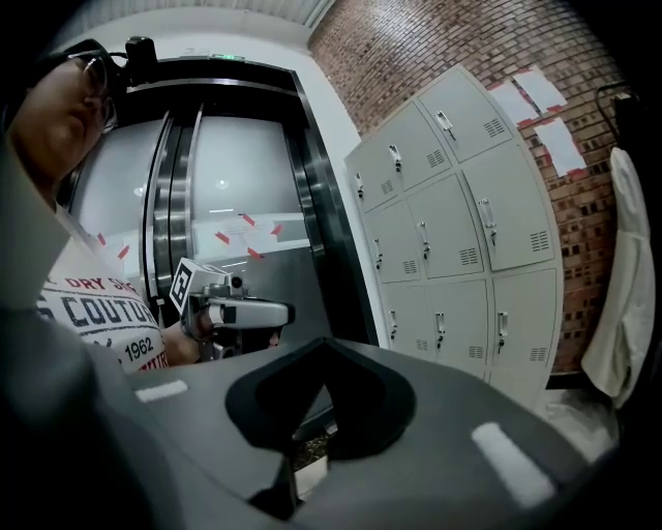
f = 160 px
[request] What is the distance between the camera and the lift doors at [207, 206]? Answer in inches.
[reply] 28.8 inches
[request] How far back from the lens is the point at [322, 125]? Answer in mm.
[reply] 1015 millimetres
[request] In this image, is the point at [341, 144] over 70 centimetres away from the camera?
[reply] Yes
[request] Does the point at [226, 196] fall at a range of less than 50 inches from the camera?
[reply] Yes
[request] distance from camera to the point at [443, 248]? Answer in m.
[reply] 0.617 metres
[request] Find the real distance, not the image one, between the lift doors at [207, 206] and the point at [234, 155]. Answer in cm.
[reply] 44.0 centimetres
